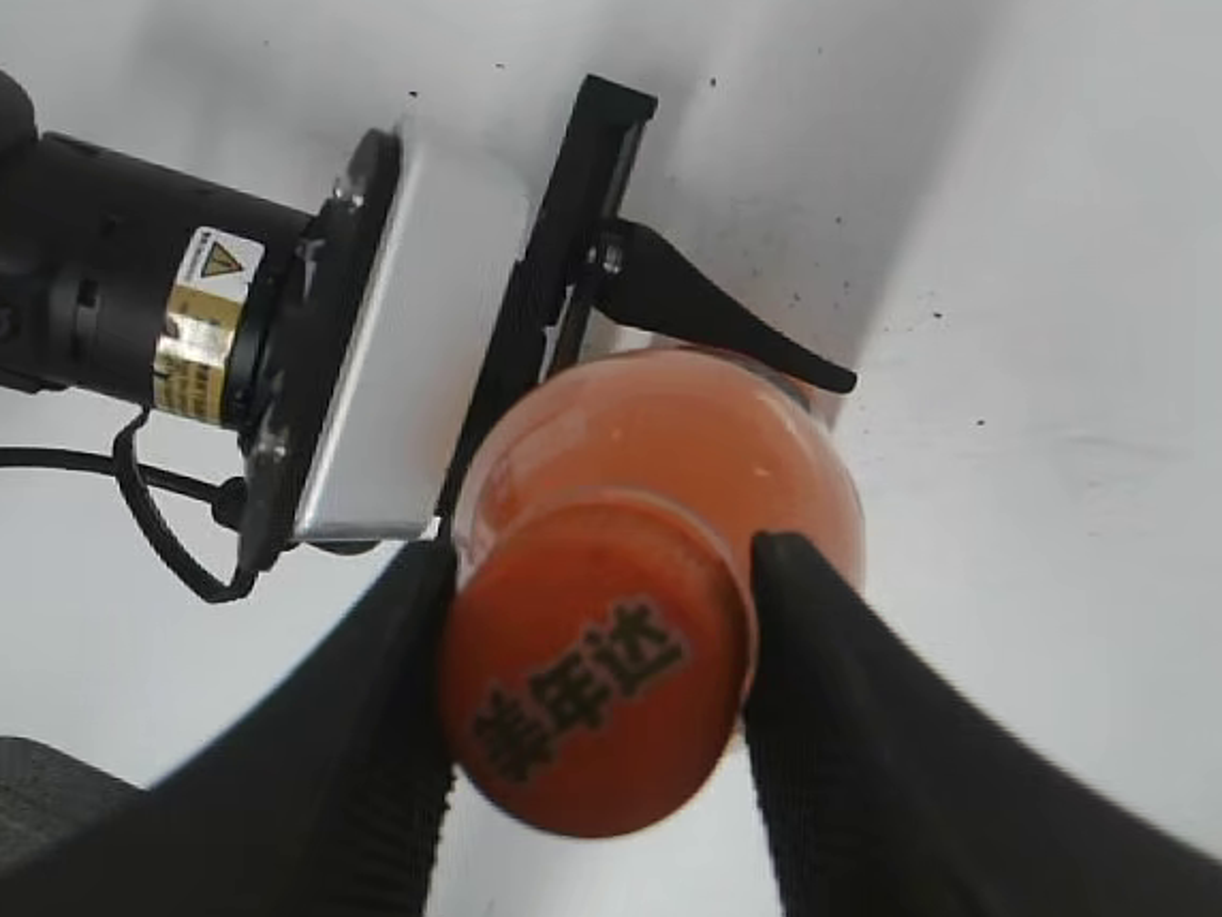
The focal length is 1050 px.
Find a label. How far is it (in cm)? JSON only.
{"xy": [216, 272], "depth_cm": 22.6}
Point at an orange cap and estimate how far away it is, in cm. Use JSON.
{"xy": [601, 638], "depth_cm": 9.2}
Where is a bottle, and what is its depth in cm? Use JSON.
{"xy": [609, 456], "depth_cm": 12.2}
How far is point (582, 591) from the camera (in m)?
0.09
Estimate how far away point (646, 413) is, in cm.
12.9
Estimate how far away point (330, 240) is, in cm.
17.7
